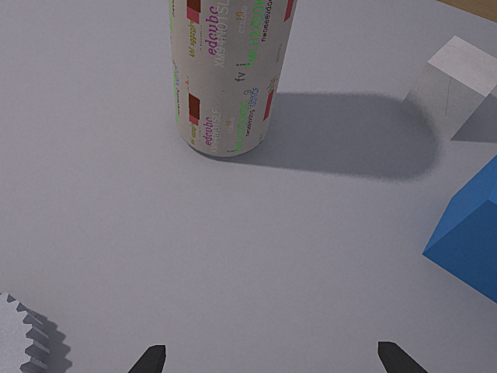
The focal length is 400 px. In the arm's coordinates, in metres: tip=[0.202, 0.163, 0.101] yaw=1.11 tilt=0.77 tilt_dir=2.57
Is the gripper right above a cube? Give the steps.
Cube: pixel (451, 86)
Spot straight below the gripper: (257, 366)
Offset right in the picture ≈ 0.110 m
Offset up in the picture ≈ 0.142 m
Picture right, in the arm's axes = (cos(yaw), sin(yaw)) = (cos(1.11), sin(1.11)) = (0.445, 0.896)
Picture up, in the arm's axes = (-sin(yaw), cos(yaw)) = (-0.896, 0.445)
Move = offset right · picture right + offset up · picture up = 0.110 · (0.445, 0.896) + 0.142 · (-0.896, 0.445) = (-0.078, 0.162) m
Goal = tip + move = (0.202, 0.163) + (-0.078, 0.162) = (0.124, 0.325) m
Distance to move = √((-0.078)² + 0.162²) = 0.180 m
Lined up (within 0.02 m)? 0.180 ≥ 0.02, so no
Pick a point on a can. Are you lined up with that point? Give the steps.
Can: pixel (227, 70)
Spot straight below the gripper: (257, 366)
Offset right in the picture ≈ -0.018 m
Offset up in the picture ≈ 0.104 m
Picture right, in the arm's axes = (cos(yaw), sin(yaw)) = (cos(1.11), sin(1.11)) = (0.445, 0.896)
Picture up, in the arm's axes = (-sin(yaw), cos(yaw)) = (-0.896, 0.445)
Move = offset right · picture right + offset up · picture up = -0.018 · (0.445, 0.896) + 0.104 · (-0.896, 0.445) = (-0.101, 0.030) m
Goal = tip + move = (0.202, 0.163) + (-0.101, 0.030) = (0.101, 0.193) m
Distance to move = √((-0.101)² + 0.030²) = 0.105 m
Lined up (within 0.02 m)? 0.105 ≥ 0.02, so no
